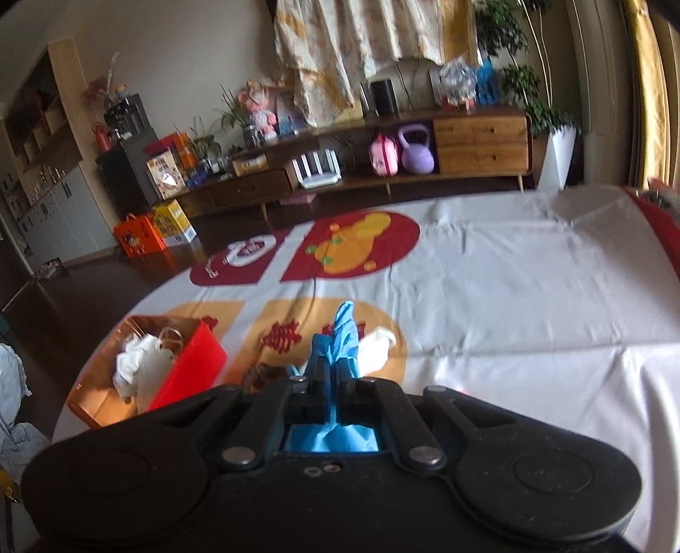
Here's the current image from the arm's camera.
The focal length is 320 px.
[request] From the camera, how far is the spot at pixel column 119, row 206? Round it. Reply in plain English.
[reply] Close to 2.2 m.
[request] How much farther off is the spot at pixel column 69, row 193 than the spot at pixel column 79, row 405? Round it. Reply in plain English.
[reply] About 1.9 m.
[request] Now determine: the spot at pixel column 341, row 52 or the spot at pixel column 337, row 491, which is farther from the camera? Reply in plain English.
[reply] It's the spot at pixel column 341, row 52.
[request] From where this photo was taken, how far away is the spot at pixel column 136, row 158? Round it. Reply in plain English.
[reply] Estimated at 1.9 m.
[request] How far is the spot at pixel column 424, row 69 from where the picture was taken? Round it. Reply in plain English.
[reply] 1.5 m or so.
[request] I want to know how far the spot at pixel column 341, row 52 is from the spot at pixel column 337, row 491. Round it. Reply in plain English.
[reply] The distance is about 1.9 m.
